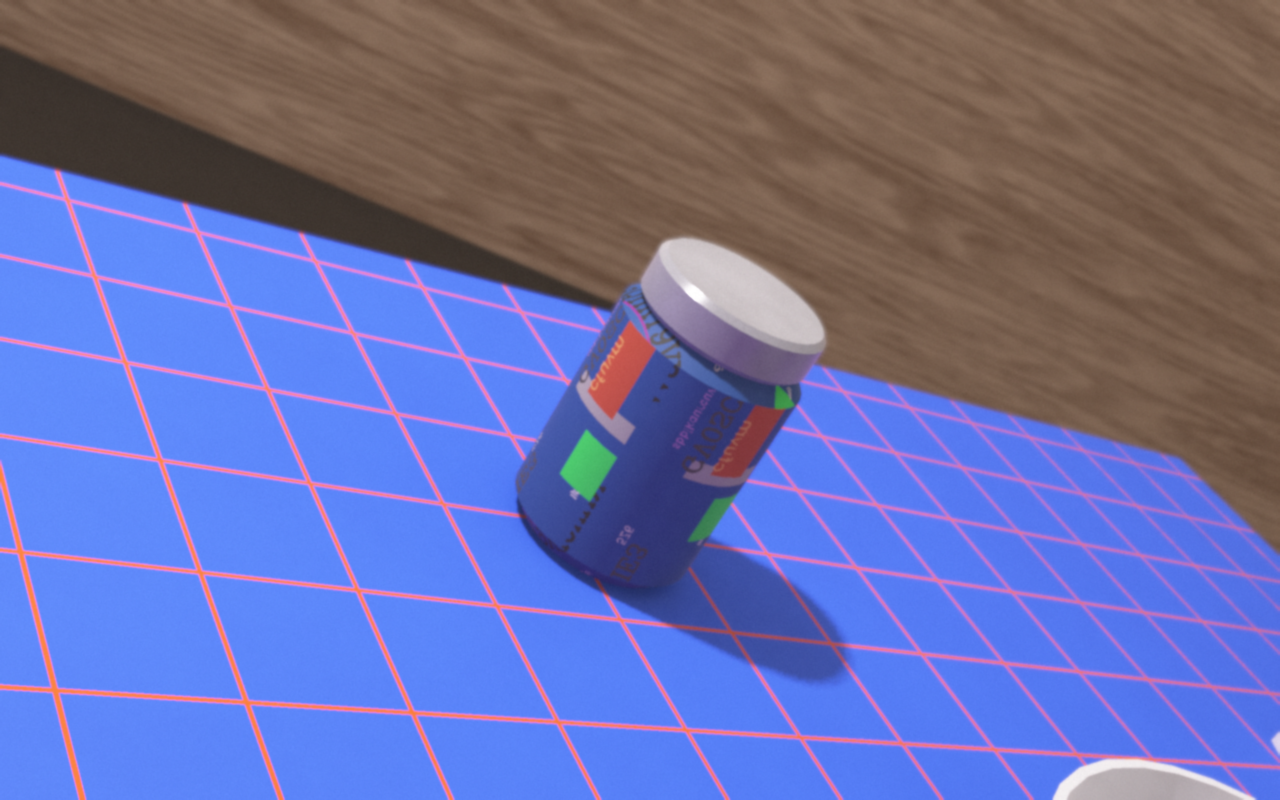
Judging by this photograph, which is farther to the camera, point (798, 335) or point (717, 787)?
point (798, 335)

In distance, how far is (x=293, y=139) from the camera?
306.0 centimetres

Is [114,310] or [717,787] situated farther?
[114,310]

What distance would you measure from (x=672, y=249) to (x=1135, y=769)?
0.195 meters

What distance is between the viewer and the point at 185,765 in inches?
14.06

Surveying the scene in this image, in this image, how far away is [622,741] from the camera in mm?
445

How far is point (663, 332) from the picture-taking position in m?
0.478

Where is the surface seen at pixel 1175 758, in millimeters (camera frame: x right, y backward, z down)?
(195, -612, 130)

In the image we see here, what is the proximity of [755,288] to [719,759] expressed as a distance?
137 mm

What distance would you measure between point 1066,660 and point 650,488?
228mm

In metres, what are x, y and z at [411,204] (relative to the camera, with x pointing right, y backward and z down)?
(-0.430, -3.165, -0.368)

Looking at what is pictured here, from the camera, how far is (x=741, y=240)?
3321mm

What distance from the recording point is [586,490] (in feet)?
1.616

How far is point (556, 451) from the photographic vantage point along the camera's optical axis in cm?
50.0

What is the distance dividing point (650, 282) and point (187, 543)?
149 mm

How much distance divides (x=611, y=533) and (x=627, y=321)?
0.063 m

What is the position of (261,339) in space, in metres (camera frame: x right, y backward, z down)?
(-0.118, -0.525, -0.019)

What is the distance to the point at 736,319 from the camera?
468 mm

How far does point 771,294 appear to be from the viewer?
19.71 inches

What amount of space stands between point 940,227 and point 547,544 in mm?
2968
